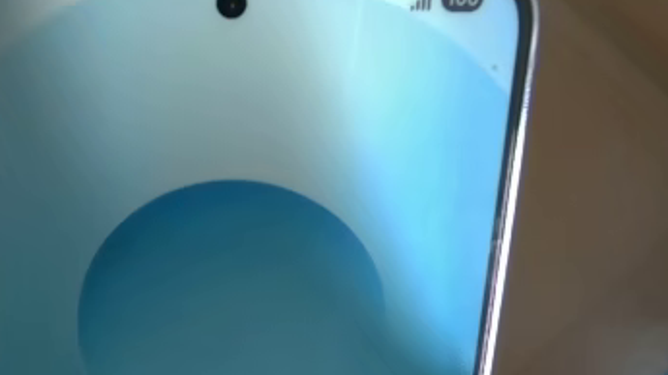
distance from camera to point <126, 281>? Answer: 0.078 m
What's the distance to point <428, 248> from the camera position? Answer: 0.083 m
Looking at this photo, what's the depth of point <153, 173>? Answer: 0.076 m
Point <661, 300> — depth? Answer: 0.942 m
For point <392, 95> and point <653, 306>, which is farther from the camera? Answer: Point <653, 306>
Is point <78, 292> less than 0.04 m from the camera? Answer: No
